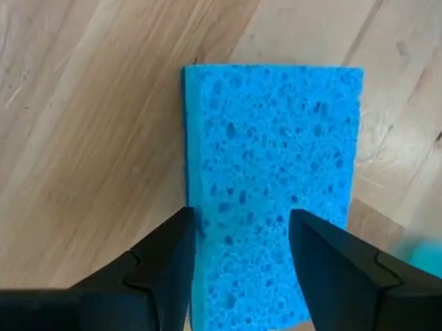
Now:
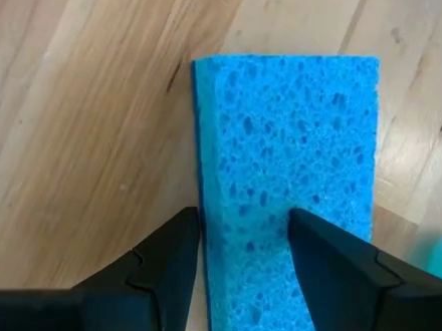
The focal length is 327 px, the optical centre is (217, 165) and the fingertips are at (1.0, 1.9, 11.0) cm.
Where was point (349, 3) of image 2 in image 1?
[358, 16]
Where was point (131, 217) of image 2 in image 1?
[140, 195]
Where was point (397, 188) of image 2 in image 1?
[388, 191]
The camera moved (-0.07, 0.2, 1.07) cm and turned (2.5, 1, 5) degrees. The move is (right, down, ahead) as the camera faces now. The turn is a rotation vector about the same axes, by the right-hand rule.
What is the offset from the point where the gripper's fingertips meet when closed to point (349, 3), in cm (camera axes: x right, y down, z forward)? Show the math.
Match in image 1: (358, 16)
Lens distortion: small
Corrected for the turn = (358, 16) rotated by (-2.5, -1, -5) degrees = (336, 23)
Parallax in y = 23 − 3 = 20 px
Pixels from centre = 23 − 165 = -142 px
Depth = (focal length × move down − pixels from centre × move ahead) ÷ parallax = (327 × 0.2 − (-142) × 1.07) ÷ 20 = (65.4 − (-151.94)) ÷ 20 = 217.34 ÷ 20 = 10.9 cm
Right of the camera = (x − centre x) × depth ÷ focal length = (349 − 217) × 10.9 ÷ 327 = 4.4 cm
Down from the camera = (y − centre y) × depth ÷ focal length = (3 − 165) × 10.9 ÷ 327 = -5.4 cm
From the fingertips = (right, down, depth) − fingertips = (4.4, -5.4, 10.9) − (1.0, 1.9, 11.0) = (3.4, -7.3, -0.1) cm
If I closed now, would that point be between the fingertips? no
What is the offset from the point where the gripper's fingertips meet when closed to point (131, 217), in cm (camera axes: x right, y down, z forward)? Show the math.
Match in image 1: (140, 195)
Lens distortion: small
Corrected for the turn = (140, 195) rotated by (-2.5, -1, -5) degrees = (137, 217)
Parallax in x = 137 − 131 = 6 px, too small to triangulate
Depth ≈ 9.6 cm
Right of the camera = (x − centre x) × depth ÷ focal length = (131 − 217) × 9.6 ÷ 327 = -2.5 cm
Down from the camera = (y − centre y) × depth ÷ focal length = (217 − 165) × 9.6 ÷ 327 = 1.5 cm
From the fingertips = (right, down, depth) − fingertips = (-2.5, 1.5, 9.6) − (1.0, 1.9, 11.0) = (-3.5, -0.4, -1.4) cm
If I closed now, would that point be between the fingertips? maybe
